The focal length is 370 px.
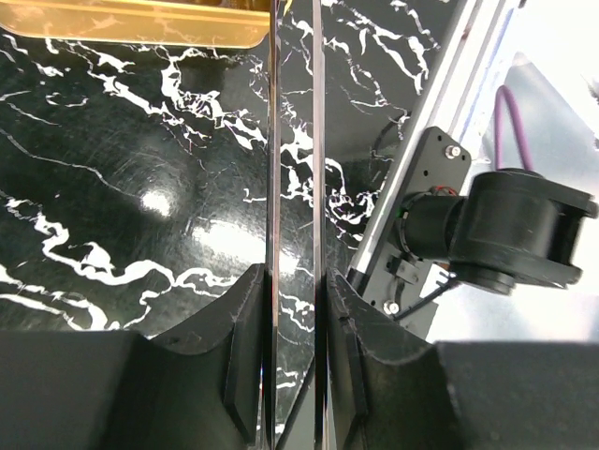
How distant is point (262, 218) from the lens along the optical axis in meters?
0.307

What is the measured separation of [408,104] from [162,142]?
9.44 inches

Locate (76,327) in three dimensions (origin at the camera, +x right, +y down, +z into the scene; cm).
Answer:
(-15.7, 6.9, 25.3)

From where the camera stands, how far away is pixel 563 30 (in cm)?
45.9

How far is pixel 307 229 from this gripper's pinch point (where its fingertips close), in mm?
178

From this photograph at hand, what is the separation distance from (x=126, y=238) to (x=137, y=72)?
0.388 feet

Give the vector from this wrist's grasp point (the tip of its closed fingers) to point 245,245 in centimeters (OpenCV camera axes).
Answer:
(-4.4, -0.6, 15.3)

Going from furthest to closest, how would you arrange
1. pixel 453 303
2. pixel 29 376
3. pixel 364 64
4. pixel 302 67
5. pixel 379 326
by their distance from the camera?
pixel 453 303 > pixel 364 64 > pixel 302 67 > pixel 379 326 > pixel 29 376

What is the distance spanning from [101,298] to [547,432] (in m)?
0.283

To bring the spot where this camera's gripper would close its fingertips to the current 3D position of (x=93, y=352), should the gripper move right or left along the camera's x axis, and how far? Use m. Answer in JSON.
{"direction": "left", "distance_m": 0.017}

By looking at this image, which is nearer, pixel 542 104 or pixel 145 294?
pixel 145 294

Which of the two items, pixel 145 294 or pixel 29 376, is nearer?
pixel 29 376

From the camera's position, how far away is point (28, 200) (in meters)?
0.235

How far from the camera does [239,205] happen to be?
29.7 cm

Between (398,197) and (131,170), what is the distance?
24.1cm

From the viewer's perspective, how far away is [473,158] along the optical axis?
0.405m

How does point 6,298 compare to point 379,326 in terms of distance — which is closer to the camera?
point 379,326

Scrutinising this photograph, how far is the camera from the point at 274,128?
15.5cm

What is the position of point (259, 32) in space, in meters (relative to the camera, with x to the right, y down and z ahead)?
(-0.030, -0.141, 0.260)

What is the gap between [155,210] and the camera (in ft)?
0.884

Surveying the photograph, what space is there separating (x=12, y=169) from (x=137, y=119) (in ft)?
0.273

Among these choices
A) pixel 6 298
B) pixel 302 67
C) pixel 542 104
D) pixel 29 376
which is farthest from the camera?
pixel 542 104

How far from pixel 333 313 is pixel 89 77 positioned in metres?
0.246

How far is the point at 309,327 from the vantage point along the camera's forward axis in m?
0.335

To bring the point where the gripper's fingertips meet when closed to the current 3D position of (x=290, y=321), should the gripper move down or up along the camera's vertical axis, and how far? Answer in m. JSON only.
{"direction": "down", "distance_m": 0.063}

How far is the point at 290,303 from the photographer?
32.5 cm

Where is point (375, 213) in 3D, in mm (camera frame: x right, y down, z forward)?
(73, -15, 357)
